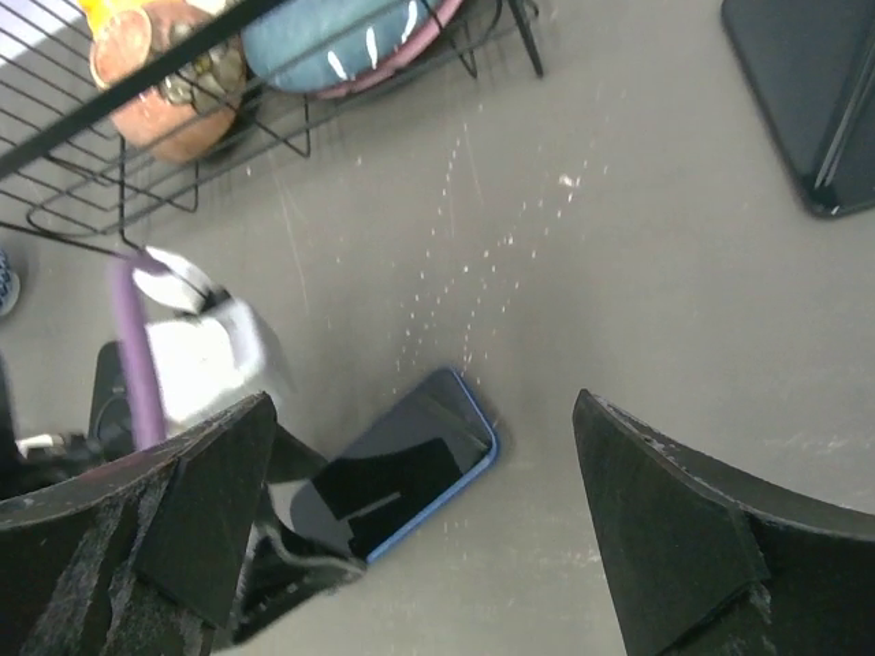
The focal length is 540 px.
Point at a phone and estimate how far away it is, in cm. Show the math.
Position in the image: (432, 443)
Edge pixels: (363, 436), (431, 515)
Apparent size = sqrt((431 - 363)^2 + (515 - 436)^2) = 104 px
Physical size: about 6.7 cm
Depth = focal length * physical size / apparent size = 540 * 6.7 / 104 = 34.8 cm
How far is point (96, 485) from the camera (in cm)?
8.3
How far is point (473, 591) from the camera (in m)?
0.297
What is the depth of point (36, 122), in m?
0.636
